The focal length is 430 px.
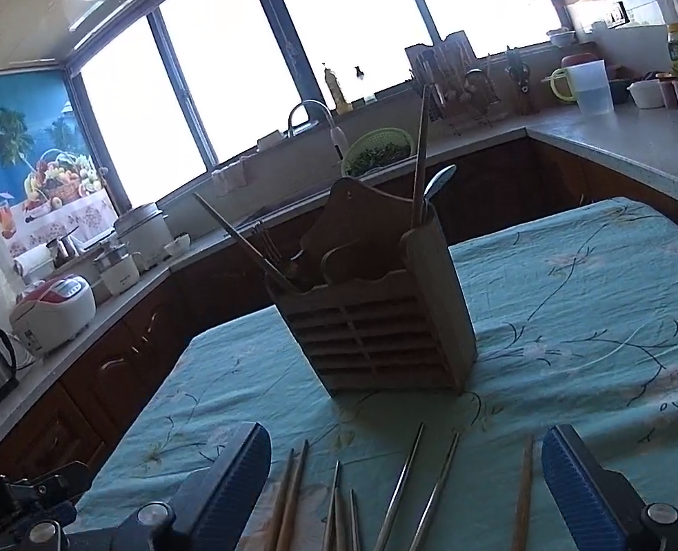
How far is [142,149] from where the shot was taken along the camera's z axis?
6.757 ft

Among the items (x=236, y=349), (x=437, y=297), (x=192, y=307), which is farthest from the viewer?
(x=192, y=307)

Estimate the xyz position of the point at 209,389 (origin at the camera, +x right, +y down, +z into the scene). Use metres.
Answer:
(-0.169, 0.140, 0.513)

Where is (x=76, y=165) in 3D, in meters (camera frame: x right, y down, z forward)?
(-1.435, -0.616, 1.933)

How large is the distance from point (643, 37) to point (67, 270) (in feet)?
7.566

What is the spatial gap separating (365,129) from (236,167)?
60.4cm

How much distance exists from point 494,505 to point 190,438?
329 millimetres

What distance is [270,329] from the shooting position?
602 millimetres

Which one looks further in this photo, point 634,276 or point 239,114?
point 239,114

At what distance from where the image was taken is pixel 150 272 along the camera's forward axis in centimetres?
166.7

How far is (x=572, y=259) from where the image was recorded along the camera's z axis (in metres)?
0.408

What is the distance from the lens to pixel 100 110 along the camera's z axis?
6.582ft

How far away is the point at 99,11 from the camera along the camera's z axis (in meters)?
1.669

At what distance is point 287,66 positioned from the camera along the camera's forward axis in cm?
178.7

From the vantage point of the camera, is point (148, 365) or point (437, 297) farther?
point (148, 365)

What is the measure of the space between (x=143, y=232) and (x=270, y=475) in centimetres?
166.5

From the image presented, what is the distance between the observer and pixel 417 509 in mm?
224

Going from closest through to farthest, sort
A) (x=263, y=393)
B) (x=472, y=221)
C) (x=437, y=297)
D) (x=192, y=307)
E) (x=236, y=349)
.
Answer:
1. (x=437, y=297)
2. (x=263, y=393)
3. (x=236, y=349)
4. (x=472, y=221)
5. (x=192, y=307)

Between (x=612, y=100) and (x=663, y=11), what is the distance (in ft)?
1.123

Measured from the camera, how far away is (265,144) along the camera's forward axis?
1.815 metres

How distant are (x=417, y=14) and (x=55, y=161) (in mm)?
1877

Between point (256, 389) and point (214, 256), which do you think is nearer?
point (256, 389)

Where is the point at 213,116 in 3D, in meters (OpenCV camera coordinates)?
(-0.640, -0.792, 1.953)
